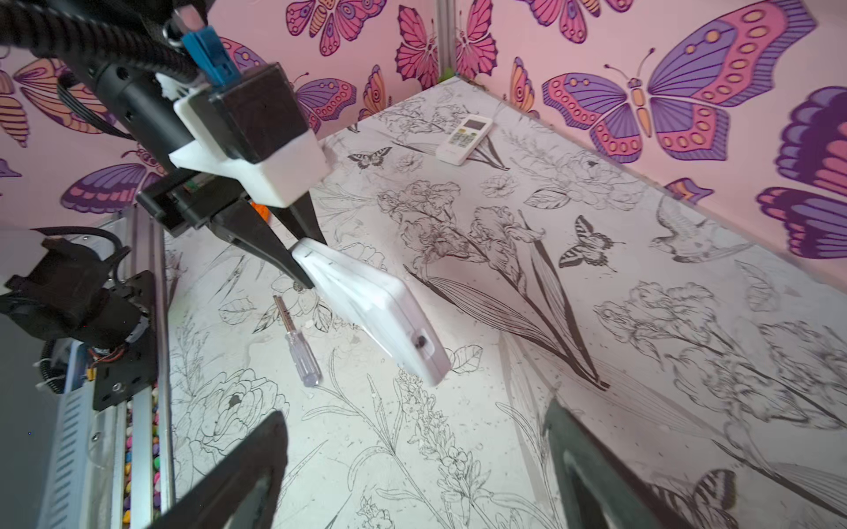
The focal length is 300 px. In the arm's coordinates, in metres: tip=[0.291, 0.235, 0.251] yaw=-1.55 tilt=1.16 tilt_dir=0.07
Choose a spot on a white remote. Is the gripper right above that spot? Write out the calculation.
White remote: at (376, 311)
Where the gripper would land: (444, 487)
Offset right in the image ≈ -0.014 m
Offset up in the image ≈ 0.038 m
Image right, in the arm's axes = (cos(yaw), sin(yaw)) = (cos(-1.55), sin(-1.55)) = (0.021, -1.000)
Image up, in the arm's axes = (-sin(yaw), cos(yaw)) = (1.000, 0.021)
Move = offset right · image right + offset up · image up = -0.014 · (0.021, -1.000) + 0.038 · (1.000, 0.021) = (0.038, 0.015) m
Goal = tip + move = (0.291, 0.235) + (0.038, 0.015) = (0.329, 0.250) m
Distance to move = √(0.038² + 0.015²) = 0.041 m
Lined up (within 0.02 m)? 0.041 ≥ 0.02, so no
